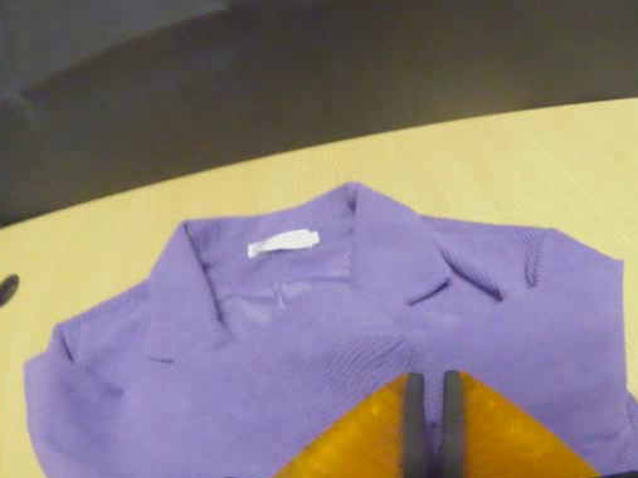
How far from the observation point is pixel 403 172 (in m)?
0.354

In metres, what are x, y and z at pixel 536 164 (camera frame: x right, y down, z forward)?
(0.194, -0.077, 0.318)

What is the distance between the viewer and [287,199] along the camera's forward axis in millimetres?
362

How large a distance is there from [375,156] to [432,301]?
0.706 ft

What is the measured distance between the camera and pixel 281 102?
395 millimetres

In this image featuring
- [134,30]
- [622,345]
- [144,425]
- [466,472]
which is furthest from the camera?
[134,30]

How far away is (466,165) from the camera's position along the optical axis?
0.341 meters

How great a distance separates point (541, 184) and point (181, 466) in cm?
34.2

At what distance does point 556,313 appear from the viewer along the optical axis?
0.165m

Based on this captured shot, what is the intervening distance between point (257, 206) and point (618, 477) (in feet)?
1.128

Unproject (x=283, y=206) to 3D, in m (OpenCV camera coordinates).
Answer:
(-0.032, -0.031, 0.355)

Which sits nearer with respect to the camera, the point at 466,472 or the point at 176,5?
the point at 466,472

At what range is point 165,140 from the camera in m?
0.426

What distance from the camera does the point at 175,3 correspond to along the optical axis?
30.9 cm

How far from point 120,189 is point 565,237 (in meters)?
0.483

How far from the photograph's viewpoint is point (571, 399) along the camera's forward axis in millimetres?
130

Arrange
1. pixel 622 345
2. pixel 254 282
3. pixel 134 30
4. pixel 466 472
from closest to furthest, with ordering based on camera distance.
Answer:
pixel 466 472, pixel 622 345, pixel 254 282, pixel 134 30

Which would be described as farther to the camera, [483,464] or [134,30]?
[134,30]

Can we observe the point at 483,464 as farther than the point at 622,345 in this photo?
No

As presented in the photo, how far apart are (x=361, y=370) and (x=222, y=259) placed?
0.165m

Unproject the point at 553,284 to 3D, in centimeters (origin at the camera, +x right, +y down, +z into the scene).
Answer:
(11.8, 2.9, 17.9)

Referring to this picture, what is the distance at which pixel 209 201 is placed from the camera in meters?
0.392

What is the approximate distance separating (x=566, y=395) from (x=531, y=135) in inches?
12.68
